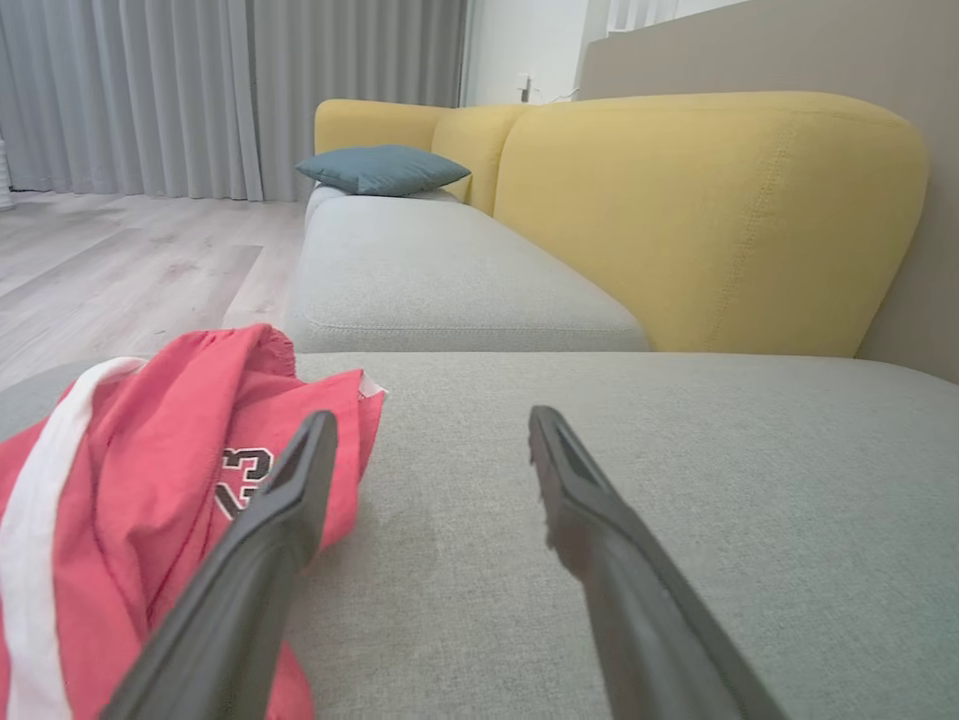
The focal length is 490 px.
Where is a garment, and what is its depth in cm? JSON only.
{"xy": [90, 519], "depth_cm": 17.9}
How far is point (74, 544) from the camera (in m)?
0.170
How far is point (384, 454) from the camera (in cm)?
33.1
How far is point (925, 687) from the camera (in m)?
0.217
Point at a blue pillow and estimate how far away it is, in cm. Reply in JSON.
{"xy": [379, 168], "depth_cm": 166.1}
